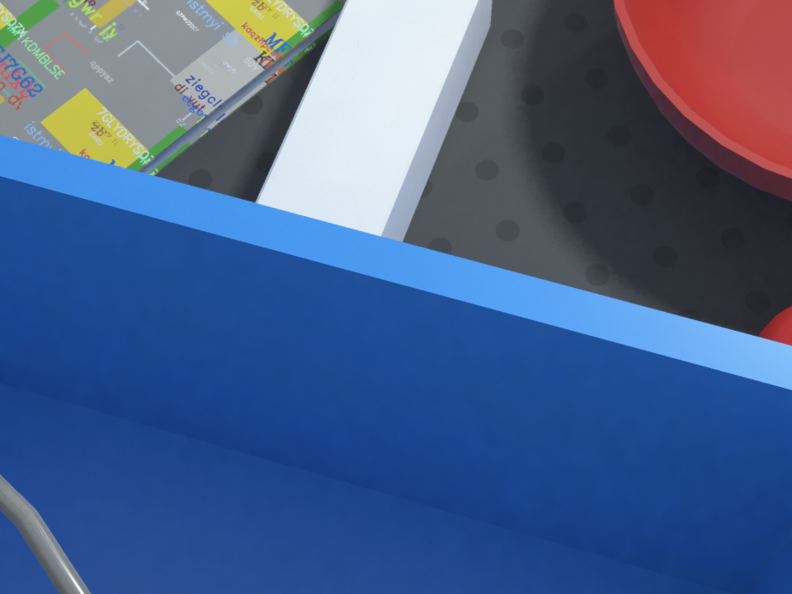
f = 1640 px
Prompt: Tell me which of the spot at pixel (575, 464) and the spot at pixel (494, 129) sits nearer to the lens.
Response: That would be the spot at pixel (575, 464).

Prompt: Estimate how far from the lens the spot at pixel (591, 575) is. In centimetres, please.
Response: 49.8 cm, roughly.

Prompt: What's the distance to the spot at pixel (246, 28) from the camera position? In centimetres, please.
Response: Approximately 56.7 cm.

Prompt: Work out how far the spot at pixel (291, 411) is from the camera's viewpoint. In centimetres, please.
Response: It's 46.0 cm away.

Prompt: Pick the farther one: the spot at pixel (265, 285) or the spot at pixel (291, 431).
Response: The spot at pixel (291, 431), by depth.

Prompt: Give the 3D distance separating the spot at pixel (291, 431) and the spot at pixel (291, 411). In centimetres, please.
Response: Straight line: 1.9 cm.

